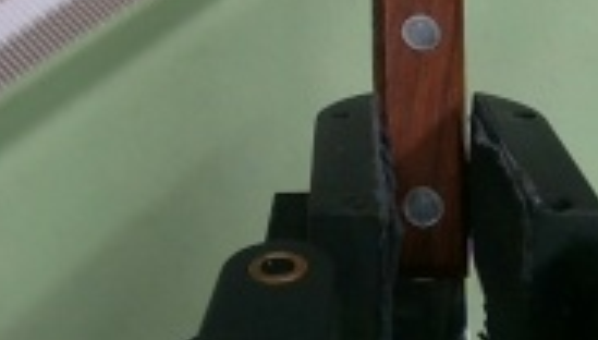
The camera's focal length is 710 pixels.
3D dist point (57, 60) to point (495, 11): 0.12 m
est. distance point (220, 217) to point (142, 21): 0.05 m
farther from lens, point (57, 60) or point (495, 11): Point (495, 11)
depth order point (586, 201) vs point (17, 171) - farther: Point (17, 171)
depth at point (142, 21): 0.18 m
